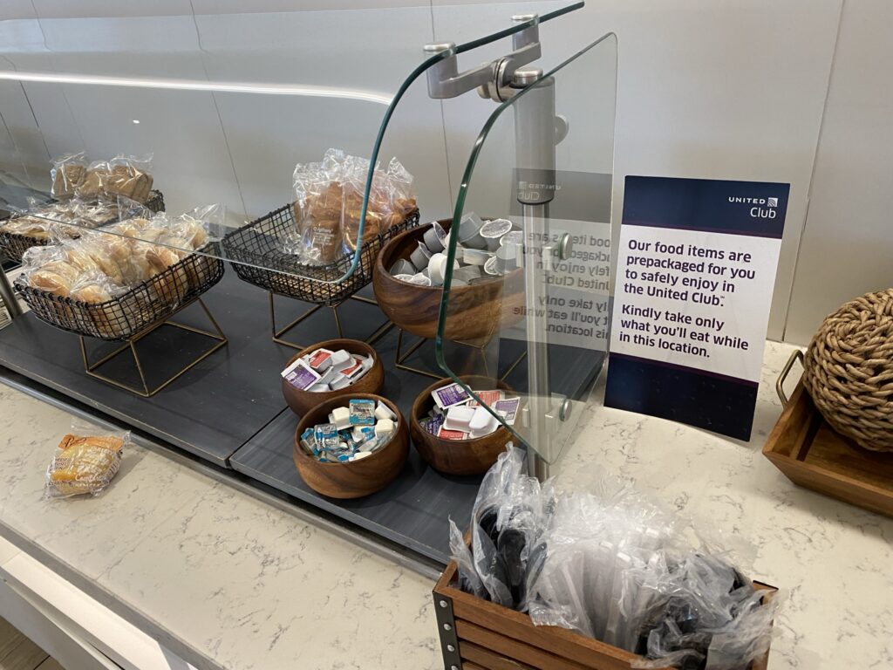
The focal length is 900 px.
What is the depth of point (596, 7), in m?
1.12
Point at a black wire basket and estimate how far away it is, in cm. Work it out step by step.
Location: (132, 301)
Endpoints: (43, 321), (221, 276)
Size in pixels = √((221 − 43)² + (321 − 276)²) = 184 px
Physical size ≈ 24.3 cm
Depth = focal length × physical size ÷ size in pixels = 900 × 24.3 ÷ 184 = 118.9 cm
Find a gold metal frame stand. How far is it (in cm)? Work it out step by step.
Location: (136, 355)
Endpoints: (89, 374), (220, 328)
Size in pixels = √((220 − 89)² + (374 − 328)²) = 139 px
Physical size ≈ 20.0 cm
Depth = focal length × physical size ÷ size in pixels = 900 × 20.0 ÷ 139 = 129.5 cm
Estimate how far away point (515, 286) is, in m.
0.83
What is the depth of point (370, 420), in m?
1.05
